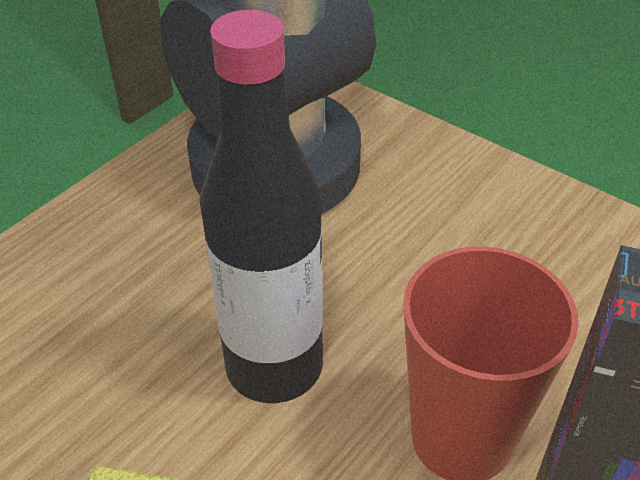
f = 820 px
* **sensor-to-cup seen at (481, 334) distance:** 44.6 cm
* **the surface at (427, 230) depth estimate:** 58.1 cm
* **range to the surface at (80, 54):** 243.2 cm
* **the bottle seen at (262, 219) z distance from camera:** 37.9 cm
* **the surface at (76, 306) depth (from camera):** 53.5 cm
* **the surface at (240, 290) camera range:** 41.3 cm
* **real distance the bottle seen at (262, 219) to the cup seen at (481, 334):** 14.6 cm
